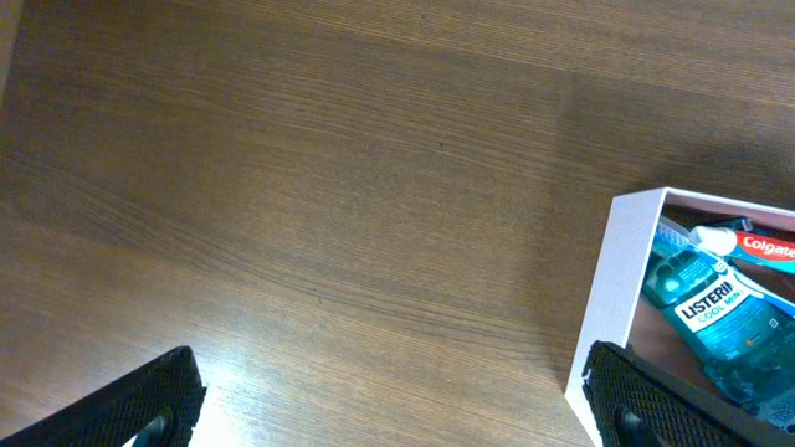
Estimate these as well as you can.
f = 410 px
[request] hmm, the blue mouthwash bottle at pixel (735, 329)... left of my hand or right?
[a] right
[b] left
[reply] a
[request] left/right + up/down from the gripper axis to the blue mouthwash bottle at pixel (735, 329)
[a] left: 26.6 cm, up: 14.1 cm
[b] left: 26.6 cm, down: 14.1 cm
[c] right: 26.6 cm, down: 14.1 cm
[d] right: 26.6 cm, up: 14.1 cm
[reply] c
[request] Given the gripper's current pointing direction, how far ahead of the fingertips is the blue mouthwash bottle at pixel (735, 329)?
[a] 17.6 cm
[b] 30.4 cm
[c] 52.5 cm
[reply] a
